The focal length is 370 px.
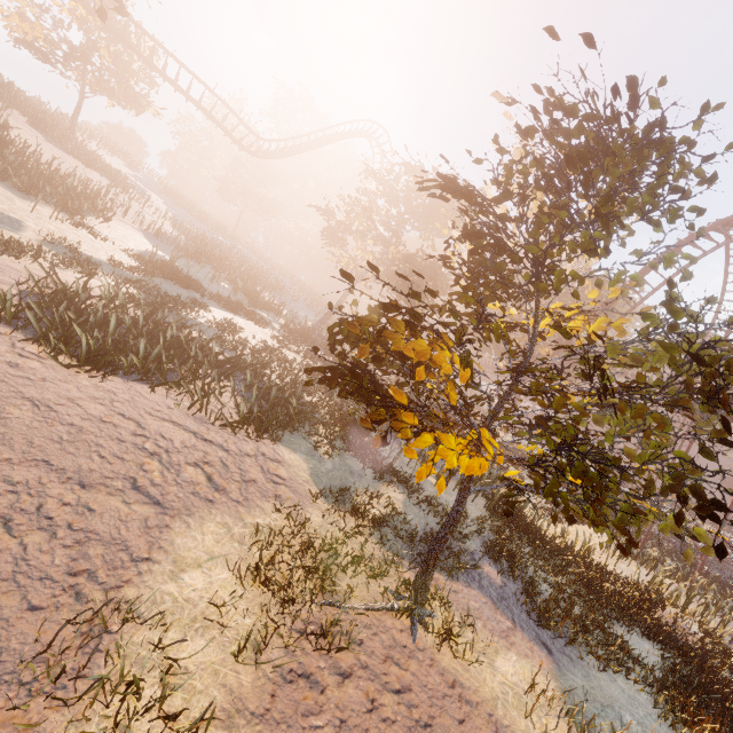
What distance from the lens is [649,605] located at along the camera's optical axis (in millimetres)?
11602

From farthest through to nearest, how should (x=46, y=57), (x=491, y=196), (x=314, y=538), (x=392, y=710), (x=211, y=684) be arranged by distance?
(x=46, y=57) → (x=314, y=538) → (x=491, y=196) → (x=392, y=710) → (x=211, y=684)

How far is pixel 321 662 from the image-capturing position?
461cm

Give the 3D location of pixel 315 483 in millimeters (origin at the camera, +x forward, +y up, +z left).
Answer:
(8469, -2713, 1178)

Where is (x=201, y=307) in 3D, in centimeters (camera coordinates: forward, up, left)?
(1625, 262, 734)

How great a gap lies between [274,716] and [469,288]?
18.0 feet

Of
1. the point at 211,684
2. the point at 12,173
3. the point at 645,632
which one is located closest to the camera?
the point at 211,684

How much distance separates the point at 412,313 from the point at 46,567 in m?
4.75

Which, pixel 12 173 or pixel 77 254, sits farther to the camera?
pixel 12 173

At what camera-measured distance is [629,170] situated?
433 cm

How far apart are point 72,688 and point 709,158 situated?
7986 millimetres

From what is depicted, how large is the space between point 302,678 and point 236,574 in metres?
1.57

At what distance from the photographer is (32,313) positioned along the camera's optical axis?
7.27 meters

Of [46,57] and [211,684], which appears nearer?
[211,684]

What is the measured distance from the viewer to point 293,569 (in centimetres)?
548

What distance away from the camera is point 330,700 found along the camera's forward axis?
4219 mm

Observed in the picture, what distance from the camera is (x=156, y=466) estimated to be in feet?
19.9

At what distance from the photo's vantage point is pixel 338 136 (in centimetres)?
3612

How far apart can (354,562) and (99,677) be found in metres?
3.90

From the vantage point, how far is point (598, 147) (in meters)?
4.25

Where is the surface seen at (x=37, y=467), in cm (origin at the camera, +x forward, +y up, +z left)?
(474, -131, 426)

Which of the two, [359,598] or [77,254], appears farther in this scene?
[77,254]

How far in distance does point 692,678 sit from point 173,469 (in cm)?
1240
